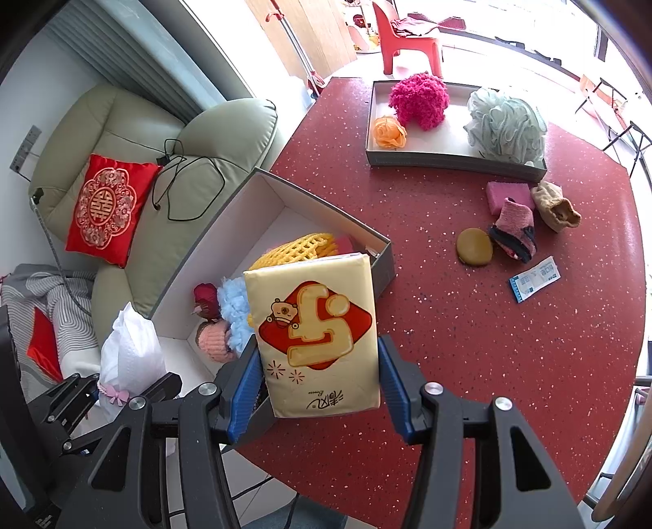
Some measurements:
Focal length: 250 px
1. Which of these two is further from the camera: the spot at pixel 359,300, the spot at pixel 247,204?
the spot at pixel 247,204
